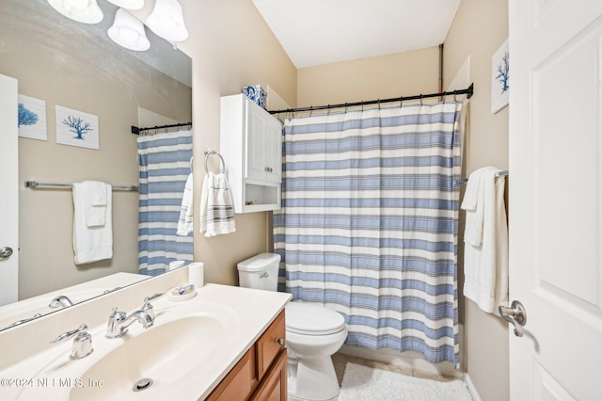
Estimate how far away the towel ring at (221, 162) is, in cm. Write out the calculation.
Edges: (208, 149), (208, 172)
Actual span ≈ 12.4 cm
Span in pixels = 172 - 149 = 23 px
Focal length ≈ 240 px
Distance from the camera = focal length × actual span / span in pixels = 240 × 12.4 / 23 = 129.4 cm
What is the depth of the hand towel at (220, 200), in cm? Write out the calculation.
Edges: (210, 171), (217, 235)
Actual span ≈ 34.4 cm
Span in pixels = √((217 - 210)² + (235 - 171)²) = 64 px
Distance from the camera = focal length × actual span / span in pixels = 240 × 34.4 / 64 = 129.0 cm
